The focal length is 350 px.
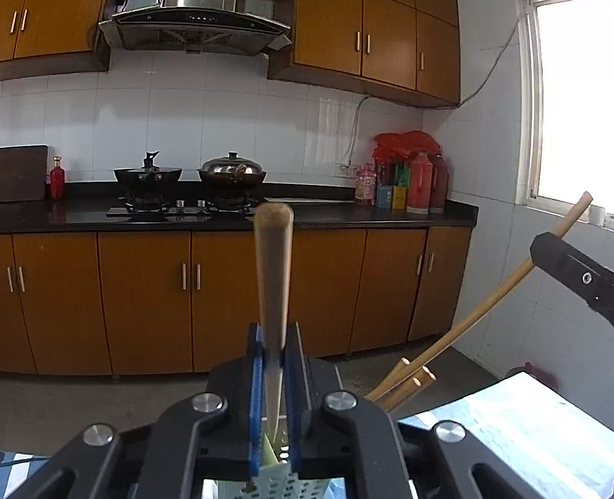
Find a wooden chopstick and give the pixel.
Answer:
(273, 275)

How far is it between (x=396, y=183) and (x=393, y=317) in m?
0.813

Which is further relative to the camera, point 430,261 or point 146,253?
point 430,261

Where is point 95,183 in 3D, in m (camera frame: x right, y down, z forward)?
(-1.099, -0.348, 1.587)

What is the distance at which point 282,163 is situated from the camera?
77.89 inches

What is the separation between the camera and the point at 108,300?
1.254 meters

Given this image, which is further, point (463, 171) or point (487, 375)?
point (463, 171)

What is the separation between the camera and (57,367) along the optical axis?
1224 mm

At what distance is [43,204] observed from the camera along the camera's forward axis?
137.0cm

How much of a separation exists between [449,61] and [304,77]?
0.928 m

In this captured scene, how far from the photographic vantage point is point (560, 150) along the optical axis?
4.826 feet

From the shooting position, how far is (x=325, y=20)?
4.884 ft

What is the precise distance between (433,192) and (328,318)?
98.8 cm

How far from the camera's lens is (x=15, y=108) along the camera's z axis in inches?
51.18

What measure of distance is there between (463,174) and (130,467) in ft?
7.269

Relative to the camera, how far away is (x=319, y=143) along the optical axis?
2032 millimetres

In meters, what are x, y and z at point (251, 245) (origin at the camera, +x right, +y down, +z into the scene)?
(-0.226, -0.018, 1.434)

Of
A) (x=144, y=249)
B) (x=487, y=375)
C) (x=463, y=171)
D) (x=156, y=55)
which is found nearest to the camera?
(x=144, y=249)
